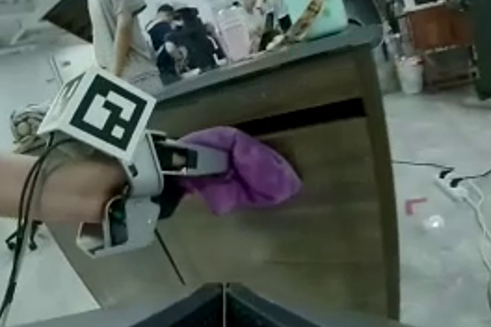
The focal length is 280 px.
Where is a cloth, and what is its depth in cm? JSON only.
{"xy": [240, 170], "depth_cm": 32.4}
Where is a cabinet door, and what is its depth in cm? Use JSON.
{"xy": [324, 196], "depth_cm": 33.3}
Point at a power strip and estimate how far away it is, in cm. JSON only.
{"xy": [462, 196], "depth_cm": 92.0}
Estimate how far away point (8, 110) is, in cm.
407.6
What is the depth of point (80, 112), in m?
0.209
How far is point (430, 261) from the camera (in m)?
0.752
